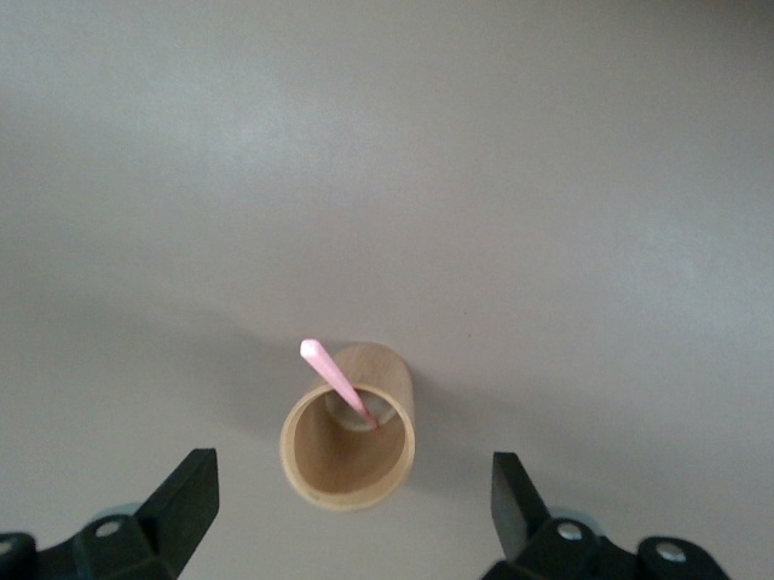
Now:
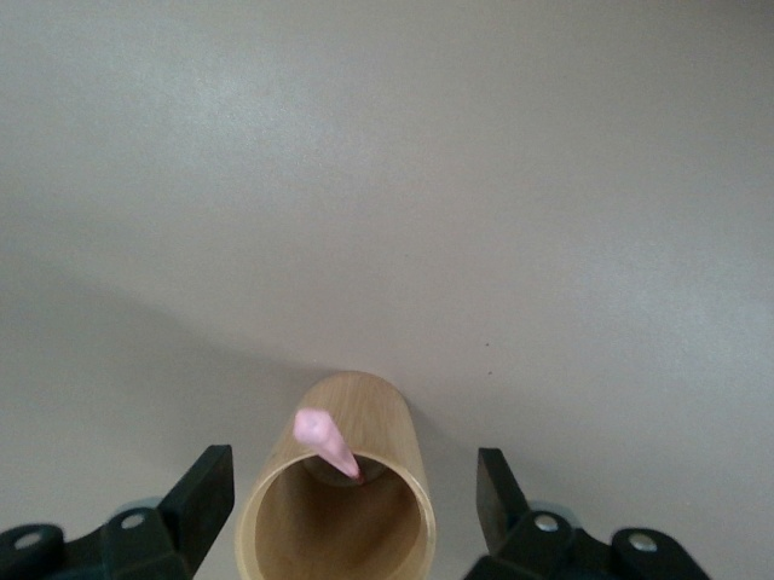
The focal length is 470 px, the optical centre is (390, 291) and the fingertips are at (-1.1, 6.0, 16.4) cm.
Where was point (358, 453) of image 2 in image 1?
[357, 387]
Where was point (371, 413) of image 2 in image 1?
[370, 365]
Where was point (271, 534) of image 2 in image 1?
[305, 449]
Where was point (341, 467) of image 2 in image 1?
[344, 394]
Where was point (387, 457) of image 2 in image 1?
[376, 388]
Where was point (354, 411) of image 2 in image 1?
[358, 364]
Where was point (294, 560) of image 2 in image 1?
[324, 471]
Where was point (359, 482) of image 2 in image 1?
[372, 426]
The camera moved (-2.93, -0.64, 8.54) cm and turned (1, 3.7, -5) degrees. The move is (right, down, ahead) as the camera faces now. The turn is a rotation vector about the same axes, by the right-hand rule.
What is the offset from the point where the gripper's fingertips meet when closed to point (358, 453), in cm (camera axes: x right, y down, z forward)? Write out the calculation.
In image 1: (357, 387)
Lens distortion: small
Corrected for the turn = (357, 387) rotated by (-1, -3.7, 5) degrees = (317, 392)
Shift in y = 392 - 453 = -61 px
Pixels from centre = 392 - 291 = 101 px
Depth = (focal length · move down - pixels from centre · move ahead) / shift = (470 · (-0.64) - 101 · 8.54) / (-61) = (-300.8 - 862.54) / (-61) = -1163.34 / (-61) = 19.1 cm
Right of the camera = (x - centre x) · depth / focal length = (358 - 390) · 19.1 / 470 = -1.3 cm
Down from the camera = (y - centre y) · depth / focal length = (453 - 291) · 19.1 / 470 = 6.6 cm
Offset = (right, down, depth) - fingertips = (-1.3, 6.6, 19.1) - (-1.1, 6.0, 16.4) = (-0.2, 0.6, 2.7) cm
Would the fingertips close on that exact spot? no
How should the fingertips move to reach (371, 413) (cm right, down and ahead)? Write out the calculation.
In image 1: (370, 365)
Lens distortion: small
Corrected for the turn = (370, 365) rotated by (-1, -3.7, 5) degrees = (333, 370)
Shift in y = 370 - 413 = -43 px
Pixels from centre = 370 - 291 = 79 px
Depth = (focal length · move down - pixels from centre · move ahead) / shift = (470 · (-0.64) - 79 · 8.54) / (-43) = (-300.8 - 674.66) / (-43) = -975.46 / (-43) = 22.7 cm
Right of the camera = (x - centre x) · depth / focal length = (371 - 390) · 22.7 / 470 = -0.9 cm
Down from the camera = (y - centre y) · depth / focal length = (413 - 291) · 22.7 / 470 = 5.9 cm
Offset = (right, down, depth) - fingertips = (-0.9, 5.9, 22.7) - (-1.1, 6.0, 16.4) = (0.2, -0.1, 6.3) cm
Would the fingertips close on that exact spot? no
